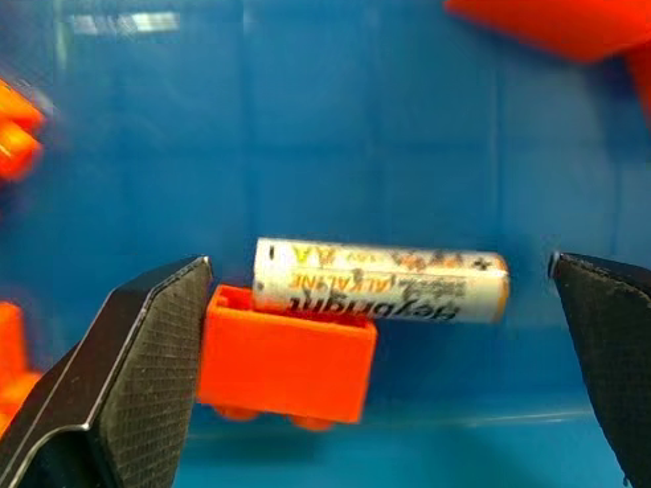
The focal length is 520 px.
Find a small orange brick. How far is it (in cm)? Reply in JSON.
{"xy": [287, 361], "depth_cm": 9.6}
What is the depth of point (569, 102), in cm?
10.7
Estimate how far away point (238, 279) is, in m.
0.110
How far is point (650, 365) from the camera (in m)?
0.070
